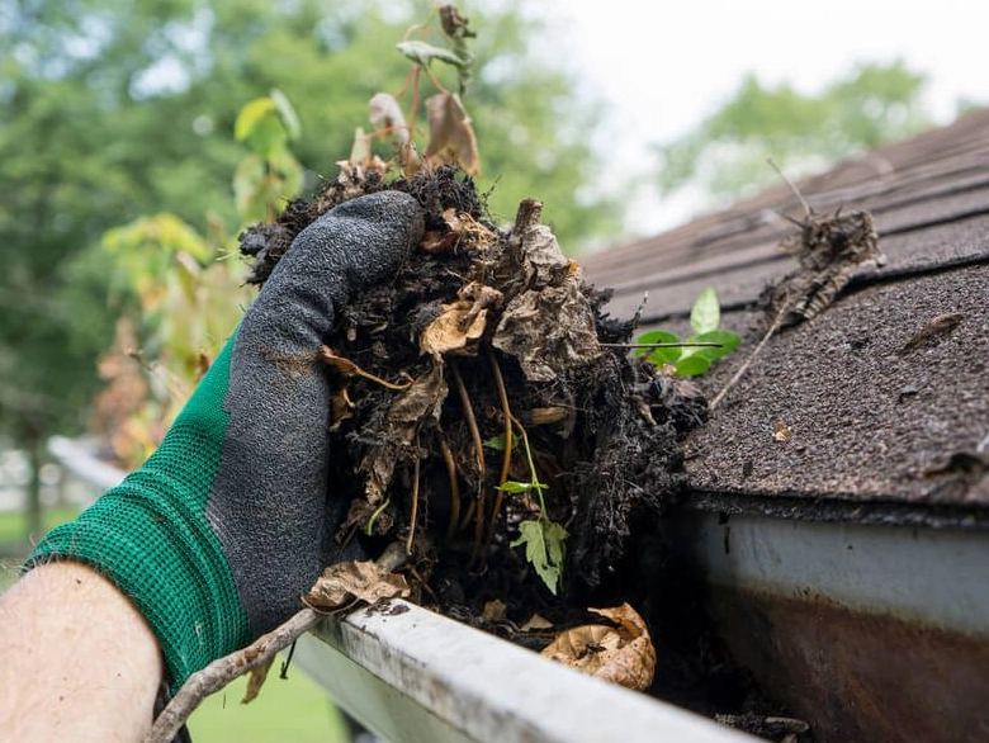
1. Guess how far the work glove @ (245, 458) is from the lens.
43.1 cm
